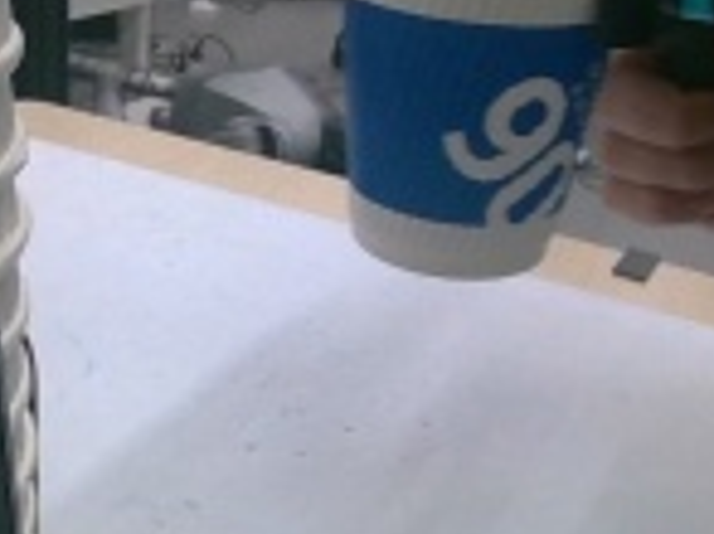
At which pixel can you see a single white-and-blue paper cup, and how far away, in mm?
(473,65), 257 mm

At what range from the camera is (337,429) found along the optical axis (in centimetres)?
42.0

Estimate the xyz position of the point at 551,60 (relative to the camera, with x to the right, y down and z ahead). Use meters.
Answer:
(0.046, -0.048, 0.258)

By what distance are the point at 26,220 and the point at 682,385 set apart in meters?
0.39

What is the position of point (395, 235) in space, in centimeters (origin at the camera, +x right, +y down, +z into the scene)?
(1.0, -0.8, 28.8)

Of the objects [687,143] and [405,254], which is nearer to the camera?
[405,254]

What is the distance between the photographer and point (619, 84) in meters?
0.35

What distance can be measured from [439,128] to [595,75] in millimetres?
41

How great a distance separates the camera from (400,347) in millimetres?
492

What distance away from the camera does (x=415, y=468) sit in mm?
401

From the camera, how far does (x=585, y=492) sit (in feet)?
1.31

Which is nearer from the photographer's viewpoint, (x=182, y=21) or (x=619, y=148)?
(x=619, y=148)

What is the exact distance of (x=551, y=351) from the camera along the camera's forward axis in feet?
1.66

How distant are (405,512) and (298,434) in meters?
0.06

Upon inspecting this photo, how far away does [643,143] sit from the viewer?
13.96 inches

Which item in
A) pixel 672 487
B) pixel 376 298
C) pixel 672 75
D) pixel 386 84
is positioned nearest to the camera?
pixel 386 84

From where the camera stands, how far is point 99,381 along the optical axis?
1.413 ft

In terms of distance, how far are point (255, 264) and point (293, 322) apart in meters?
0.07
